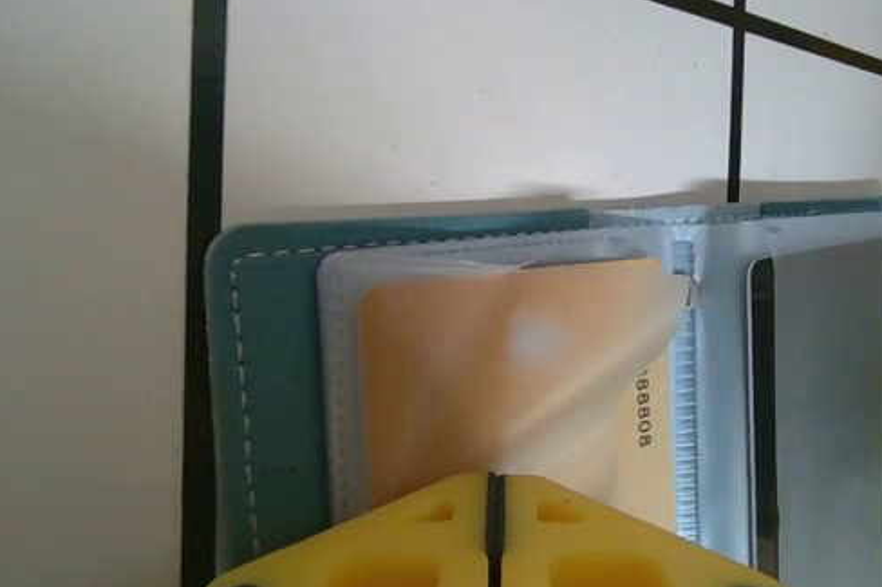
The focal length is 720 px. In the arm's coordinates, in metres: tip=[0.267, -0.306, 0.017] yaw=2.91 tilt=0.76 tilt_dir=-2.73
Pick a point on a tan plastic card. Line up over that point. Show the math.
Tan plastic card: at (506, 391)
Going straight down, the gripper lands at: (445, 484)
Error right in the picture ≈ 0.007 m
Error up in the picture ≈ 0.014 m
Picture right, in the arm's axes = (cos(yaw), sin(yaw)) = (cos(2.91), sin(2.91)) = (-0.973, 0.230)
Picture up, in the arm's axes = (-sin(yaw), cos(yaw)) = (-0.230, -0.973)
Move = error right · picture right + error up · picture up = 0.007 · (-0.973, 0.230) + 0.014 · (-0.230, -0.973) = (-0.010, -0.012) m
New position = tip + move = (0.267, -0.306) + (-0.010, -0.012) = (0.257, -0.318) m
Length of the move = √((-0.010)² + (-0.012)²) = 0.016 m
Already lined up (within 0.02 m)? 0.016 < 0.02, so yes
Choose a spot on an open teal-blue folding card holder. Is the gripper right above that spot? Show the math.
Open teal-blue folding card holder: at (262, 391)
Going straight down, the gripper lands at: (445, 484)
Error right in the picture ≈ -0.027 m
Error up in the picture ≈ 0.018 m
Picture right, in the arm's axes = (cos(yaw), sin(yaw)) = (cos(2.91), sin(2.91)) = (-0.973, 0.230)
Picture up, in the arm's axes = (-sin(yaw), cos(yaw)) = (-0.230, -0.973)
Move = error right · picture right + error up · picture up = -0.027 · (-0.973, 0.230) + 0.018 · (-0.230, -0.973) = (0.022, -0.024) m
New position = tip + move = (0.267, -0.306) + (0.022, -0.024) = (0.289, -0.330) m
Length of the move = √(0.022² + (-0.024)²) = 0.033 m
Lined up (within 0.02 m)? 0.033 ≥ 0.02, so no
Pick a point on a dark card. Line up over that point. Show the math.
Dark card: at (832, 427)
Going straight down, the gripper lands at: (445, 484)
Error right in the picture ≈ 0.096 m
Error up in the picture ≈ -0.006 m (measured parallel to the ground, though from here the point appears above the landing spot)
Picture right, in the arm's axes = (cos(yaw), sin(yaw)) = (cos(2.91), sin(2.91)) = (-0.973, 0.230)
Picture up, in the arm's axes = (-sin(yaw), cos(yaw)) = (-0.230, -0.973)
Move = error right · picture right + error up · picture up = 0.096 · (-0.973, 0.230) + (-0.006) · (-0.230, -0.973) = (-0.092, 0.028) m
New position = tip + move = (0.267, -0.306) + (-0.092, 0.028) = (0.175, -0.278) m
Length of the move = √((-0.092)² + 0.028²) = 0.096 m
Already lined up (within 0.02 m)? 0.096 ≥ 0.02, so no
